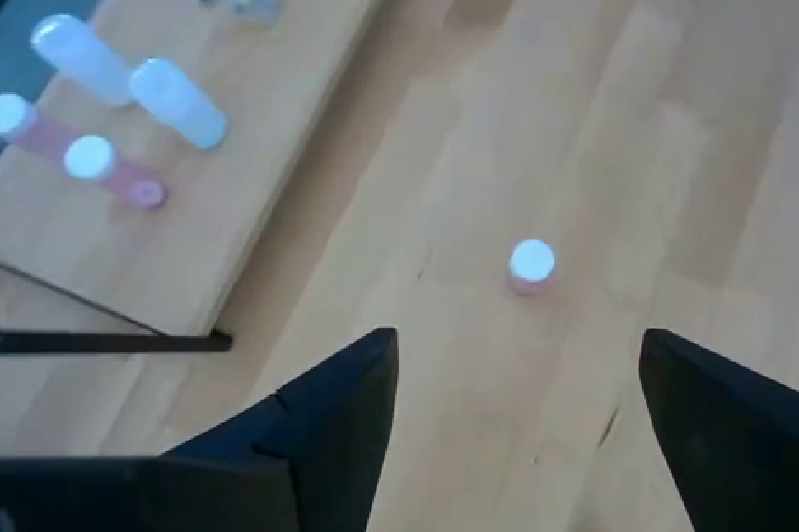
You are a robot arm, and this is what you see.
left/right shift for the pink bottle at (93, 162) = left 231mm
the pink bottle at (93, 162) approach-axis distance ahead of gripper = 214mm
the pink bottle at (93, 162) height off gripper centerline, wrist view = up 9mm
